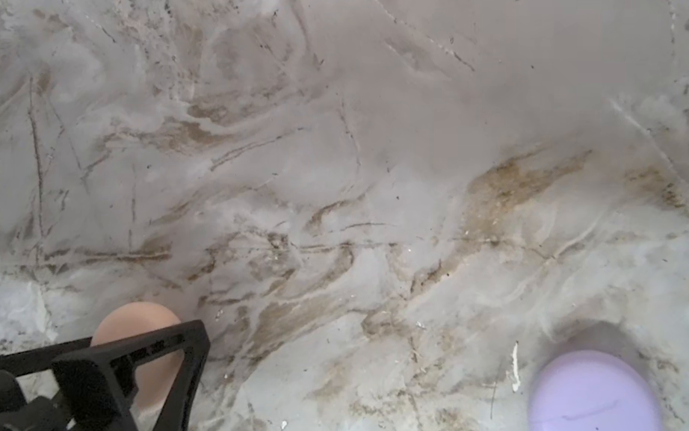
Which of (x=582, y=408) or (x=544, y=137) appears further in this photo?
(x=544, y=137)

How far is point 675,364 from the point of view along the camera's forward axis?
0.636ft

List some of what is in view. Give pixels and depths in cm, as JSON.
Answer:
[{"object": "lavender charging case", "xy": [593, 411], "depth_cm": 18.5}]

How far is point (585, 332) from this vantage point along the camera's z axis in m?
0.206

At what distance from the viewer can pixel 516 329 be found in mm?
215

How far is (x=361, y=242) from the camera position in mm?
241

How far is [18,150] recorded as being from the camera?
1.025ft

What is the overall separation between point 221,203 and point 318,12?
0.105 m

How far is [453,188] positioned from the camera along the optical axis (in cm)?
23.0

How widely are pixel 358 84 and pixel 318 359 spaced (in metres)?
0.126

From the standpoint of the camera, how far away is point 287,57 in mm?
263

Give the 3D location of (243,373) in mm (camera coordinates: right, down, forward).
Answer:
(-47, 71, 254)

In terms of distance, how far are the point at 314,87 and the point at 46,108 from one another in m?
0.164

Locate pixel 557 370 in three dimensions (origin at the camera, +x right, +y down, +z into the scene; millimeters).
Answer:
(85, 58, 193)

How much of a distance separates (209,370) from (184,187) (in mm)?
89

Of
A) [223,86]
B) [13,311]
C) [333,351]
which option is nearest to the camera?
[333,351]

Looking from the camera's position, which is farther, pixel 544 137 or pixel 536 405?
pixel 544 137

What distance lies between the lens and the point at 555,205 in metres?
0.214
